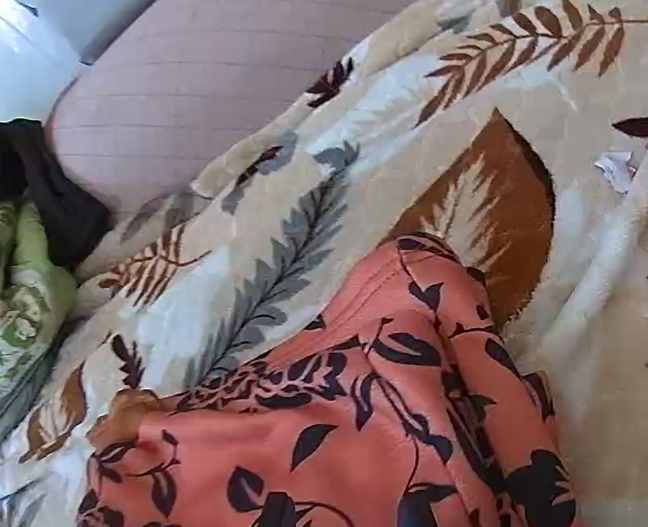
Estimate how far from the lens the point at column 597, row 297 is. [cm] Looks like 17.6 centimeters.
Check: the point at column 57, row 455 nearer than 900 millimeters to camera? yep
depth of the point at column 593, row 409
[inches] 6.1 inches from the camera.
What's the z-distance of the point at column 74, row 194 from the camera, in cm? Looks like 50.9 centimeters.
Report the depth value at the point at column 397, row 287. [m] Depth: 0.206 meters.
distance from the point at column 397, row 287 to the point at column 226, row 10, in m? approx 0.377 meters
